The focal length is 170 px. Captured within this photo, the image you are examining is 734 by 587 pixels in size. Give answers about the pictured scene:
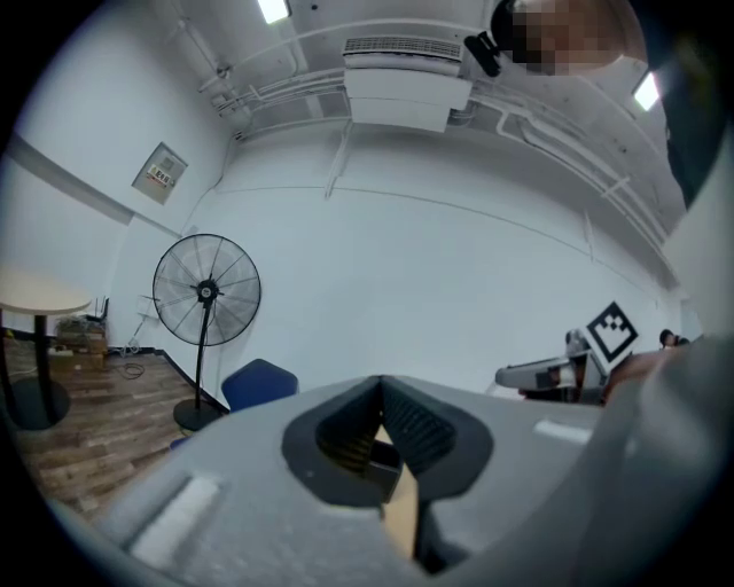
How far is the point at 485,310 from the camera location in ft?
3.455

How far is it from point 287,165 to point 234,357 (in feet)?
6.197

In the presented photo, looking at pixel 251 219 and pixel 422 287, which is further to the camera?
pixel 251 219

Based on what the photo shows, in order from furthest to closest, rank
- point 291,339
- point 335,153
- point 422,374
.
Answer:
point 335,153
point 291,339
point 422,374

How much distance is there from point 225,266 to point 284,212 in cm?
67.0

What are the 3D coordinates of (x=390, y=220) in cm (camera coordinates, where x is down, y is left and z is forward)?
(-52.7, -13.6, 123.4)

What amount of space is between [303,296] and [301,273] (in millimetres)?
175

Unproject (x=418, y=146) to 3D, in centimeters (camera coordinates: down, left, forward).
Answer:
(-145.5, -45.7, 140.6)

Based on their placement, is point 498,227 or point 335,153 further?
point 335,153

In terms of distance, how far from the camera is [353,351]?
3.528 feet

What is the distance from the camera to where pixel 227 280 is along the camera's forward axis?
1046 mm

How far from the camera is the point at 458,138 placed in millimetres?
1397

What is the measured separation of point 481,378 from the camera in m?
0.967

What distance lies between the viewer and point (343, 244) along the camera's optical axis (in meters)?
1.228

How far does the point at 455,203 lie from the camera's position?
47.95 inches

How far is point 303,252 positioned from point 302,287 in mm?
269

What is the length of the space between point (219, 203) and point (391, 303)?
219.6cm

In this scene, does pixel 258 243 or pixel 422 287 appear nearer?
pixel 422 287

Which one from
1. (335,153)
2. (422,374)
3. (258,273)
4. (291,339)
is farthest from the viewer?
(335,153)

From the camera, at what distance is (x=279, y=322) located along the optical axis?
3.796 feet

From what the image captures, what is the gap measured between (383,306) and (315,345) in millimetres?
523

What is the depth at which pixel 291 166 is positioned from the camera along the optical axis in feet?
4.780

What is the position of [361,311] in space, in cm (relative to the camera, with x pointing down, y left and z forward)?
(13.0, 6.7, 112.3)
